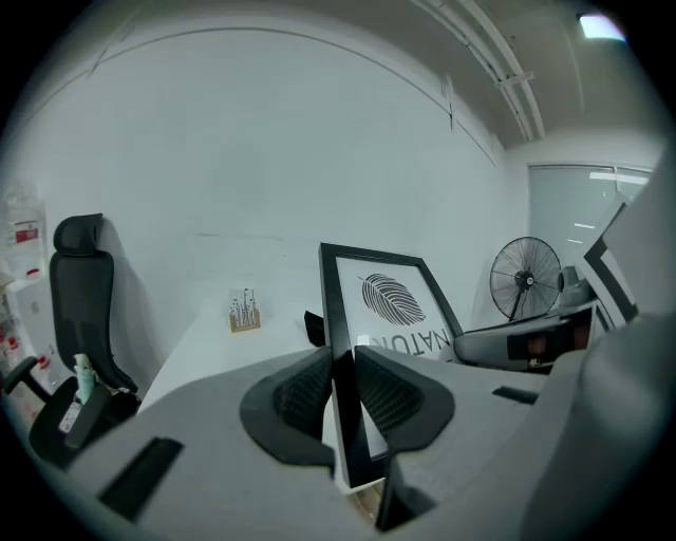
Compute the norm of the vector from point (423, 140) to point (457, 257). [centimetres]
Roughly 85.1 centimetres.
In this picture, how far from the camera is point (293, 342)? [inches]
19.3 inches or so.
